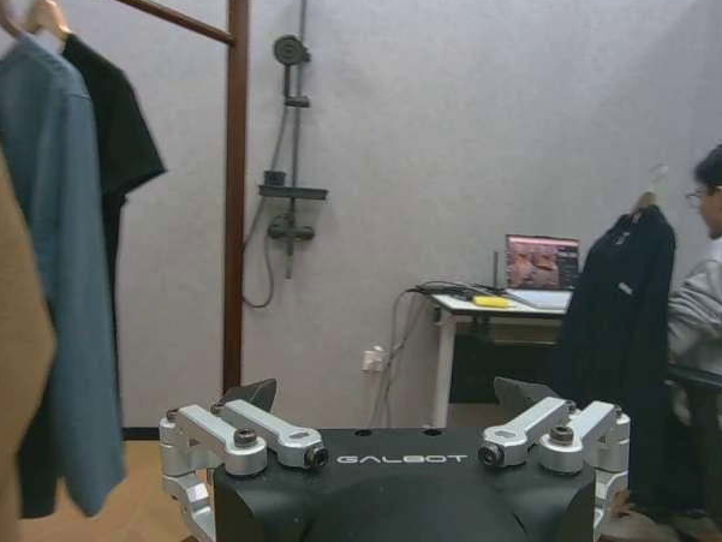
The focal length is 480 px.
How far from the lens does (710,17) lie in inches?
84.58

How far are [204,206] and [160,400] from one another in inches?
34.31

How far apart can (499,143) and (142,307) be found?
5.596 feet

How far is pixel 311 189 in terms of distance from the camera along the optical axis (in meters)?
1.909

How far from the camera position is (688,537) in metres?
1.400

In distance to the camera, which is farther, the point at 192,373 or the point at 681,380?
the point at 192,373

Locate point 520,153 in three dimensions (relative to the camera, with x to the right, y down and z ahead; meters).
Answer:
(0.718, -0.527, 2.126)

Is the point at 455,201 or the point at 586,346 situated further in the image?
the point at 455,201

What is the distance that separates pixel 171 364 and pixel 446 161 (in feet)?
4.898

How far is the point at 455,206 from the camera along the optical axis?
6.952 ft

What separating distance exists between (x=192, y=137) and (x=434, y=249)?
1130 mm

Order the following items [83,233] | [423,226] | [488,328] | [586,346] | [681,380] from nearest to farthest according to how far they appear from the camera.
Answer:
[83,233] < [681,380] < [586,346] < [488,328] < [423,226]

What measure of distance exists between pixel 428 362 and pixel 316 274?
64.7cm

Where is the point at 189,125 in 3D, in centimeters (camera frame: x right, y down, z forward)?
(-70.4, -59.5, 194.7)

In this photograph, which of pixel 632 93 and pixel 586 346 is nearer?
pixel 586 346

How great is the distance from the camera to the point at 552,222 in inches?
85.99

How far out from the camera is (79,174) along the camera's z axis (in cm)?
64.5

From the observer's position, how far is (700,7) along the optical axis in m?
2.145

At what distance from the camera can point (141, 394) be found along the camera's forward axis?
80.55 inches

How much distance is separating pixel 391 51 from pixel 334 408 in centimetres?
158.3

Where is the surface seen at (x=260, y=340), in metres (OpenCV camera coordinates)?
(-0.442, 0.308, 2.079)

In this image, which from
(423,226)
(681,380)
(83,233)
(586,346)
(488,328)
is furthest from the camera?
(423,226)

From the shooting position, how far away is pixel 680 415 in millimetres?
1191
